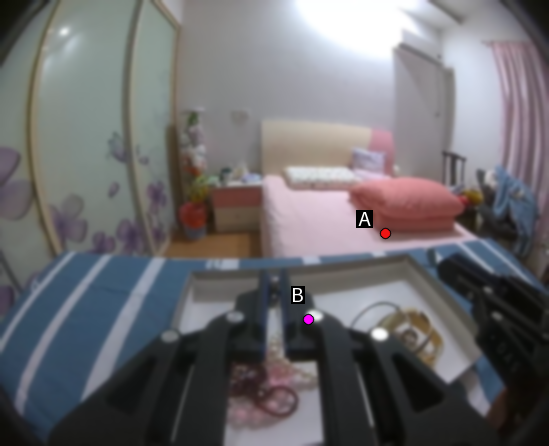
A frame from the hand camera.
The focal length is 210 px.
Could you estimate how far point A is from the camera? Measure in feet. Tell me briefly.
Approximately 4 feet.
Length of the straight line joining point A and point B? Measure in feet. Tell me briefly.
Straight line: 4 feet.
